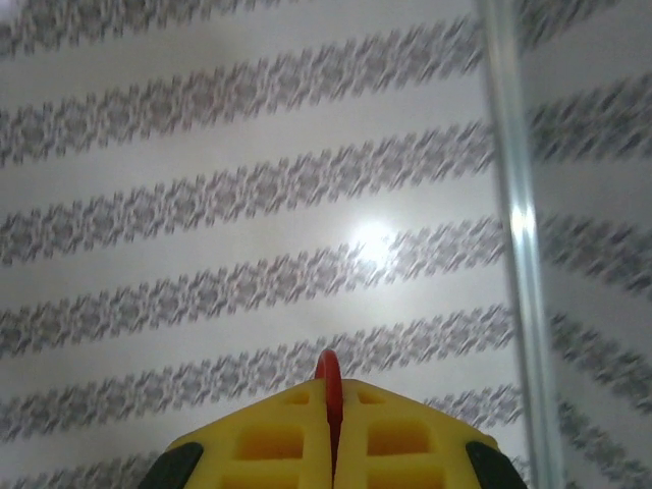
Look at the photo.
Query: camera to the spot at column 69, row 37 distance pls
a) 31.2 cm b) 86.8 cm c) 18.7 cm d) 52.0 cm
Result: d
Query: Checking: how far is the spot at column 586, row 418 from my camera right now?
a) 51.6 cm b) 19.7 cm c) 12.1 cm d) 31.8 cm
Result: a
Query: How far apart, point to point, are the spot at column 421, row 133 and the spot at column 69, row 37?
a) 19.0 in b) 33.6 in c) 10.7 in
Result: a
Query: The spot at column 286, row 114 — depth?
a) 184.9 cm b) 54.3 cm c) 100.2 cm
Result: b
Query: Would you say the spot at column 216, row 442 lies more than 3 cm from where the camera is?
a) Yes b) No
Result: a
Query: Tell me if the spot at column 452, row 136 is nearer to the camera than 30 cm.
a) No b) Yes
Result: a
